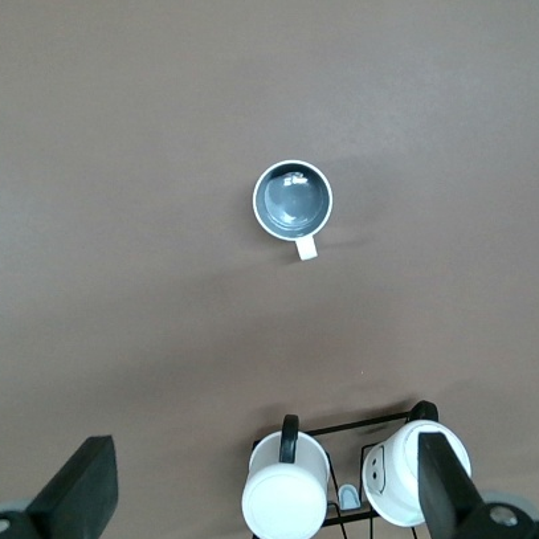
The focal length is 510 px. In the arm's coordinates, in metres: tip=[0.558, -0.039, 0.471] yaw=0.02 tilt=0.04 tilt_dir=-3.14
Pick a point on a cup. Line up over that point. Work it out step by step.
Cup: pixel (293, 195)
Going straight down, the gripper lands at: (302, 260)
Gap right in the picture: about -0.008 m
Gap up in the picture: about 0.080 m
Picture right, in the arm's axes = (cos(yaw), sin(yaw)) = (cos(0.02), sin(0.02)) = (1.000, 0.020)
Picture up, in the arm's axes = (-sin(yaw), cos(yaw)) = (-0.020, 1.000)
Move = gap right * picture right + gap up * picture up = -0.008 * (1.000, 0.020) + 0.080 * (-0.020, 1.000) = (-0.010, 0.080) m
Goal = tip + move = (0.558, -0.039) + (-0.010, 0.080) = (0.548, 0.041) m
Distance to move = sqrt((-0.010)^2 + 0.080^2) = 0.081 m
Lined up before moving (within 0.02 m)? 0.081 >= 0.02, so no
